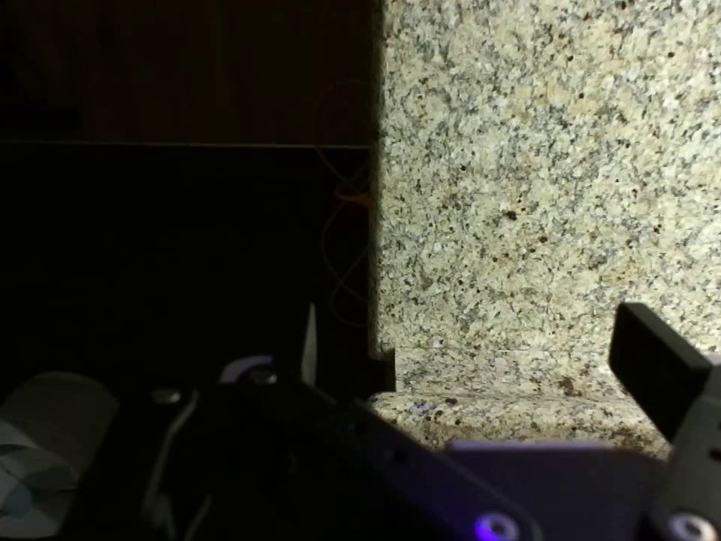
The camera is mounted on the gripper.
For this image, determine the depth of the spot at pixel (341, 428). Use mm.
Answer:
92 millimeters.
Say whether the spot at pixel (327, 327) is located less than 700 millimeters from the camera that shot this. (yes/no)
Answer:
No.
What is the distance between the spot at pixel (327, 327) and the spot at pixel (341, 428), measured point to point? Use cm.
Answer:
151.4 centimeters.
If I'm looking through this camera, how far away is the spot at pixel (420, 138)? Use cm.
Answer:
49.5 centimeters.
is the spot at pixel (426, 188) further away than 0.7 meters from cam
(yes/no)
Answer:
No.
